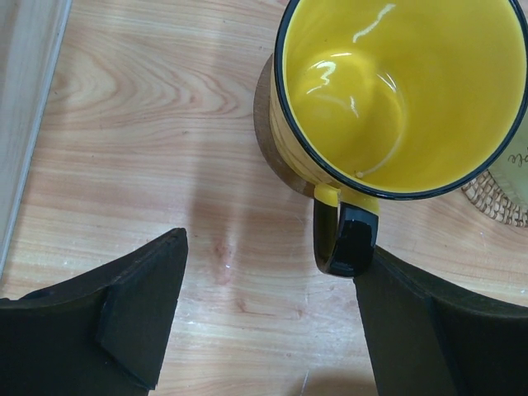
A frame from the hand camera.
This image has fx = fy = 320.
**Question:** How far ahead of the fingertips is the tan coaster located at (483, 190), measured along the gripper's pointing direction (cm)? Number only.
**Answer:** 5.6

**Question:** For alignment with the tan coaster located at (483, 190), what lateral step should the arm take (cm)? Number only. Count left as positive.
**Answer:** -13.5

